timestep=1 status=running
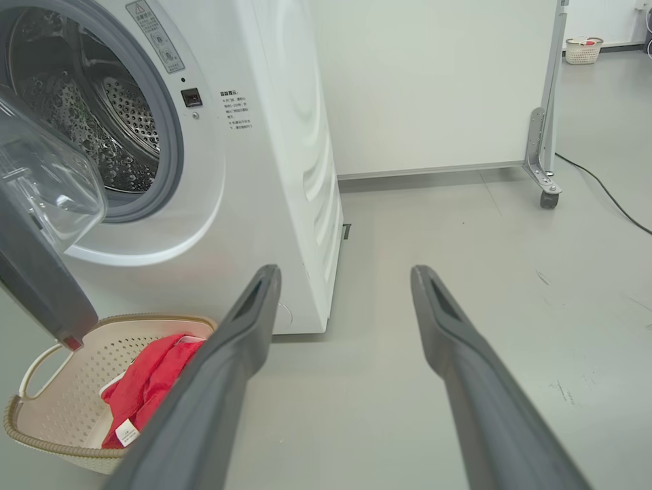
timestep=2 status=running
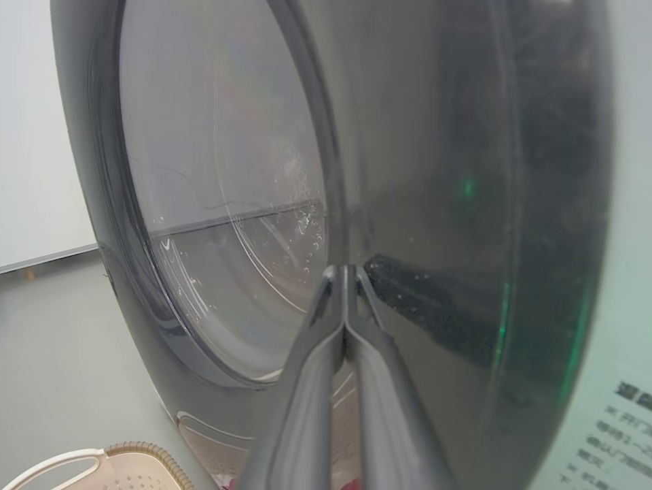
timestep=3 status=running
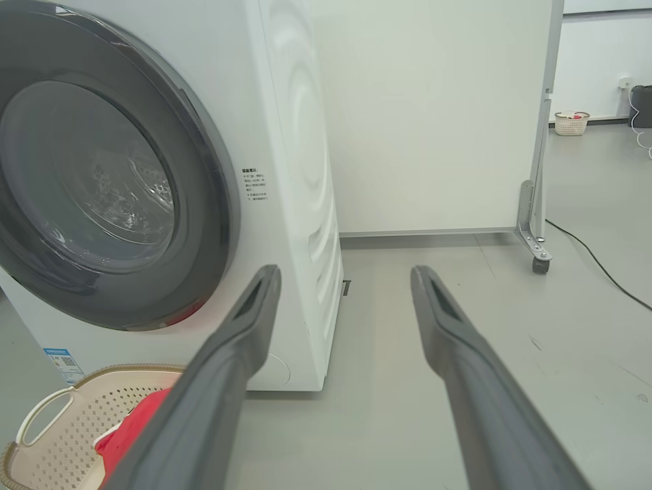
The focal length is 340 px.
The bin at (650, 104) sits 195.9 centimeters from the camera.
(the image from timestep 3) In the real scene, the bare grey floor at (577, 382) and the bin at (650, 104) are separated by 236.0 centimeters, point to point.
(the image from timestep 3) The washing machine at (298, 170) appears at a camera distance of 51.5 centimeters.
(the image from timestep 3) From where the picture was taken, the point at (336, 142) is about 95.1 centimeters away.
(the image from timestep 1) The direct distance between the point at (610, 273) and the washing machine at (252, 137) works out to 72.9 centimeters.
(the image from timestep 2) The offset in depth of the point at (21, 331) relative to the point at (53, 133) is -11.8 centimeters.
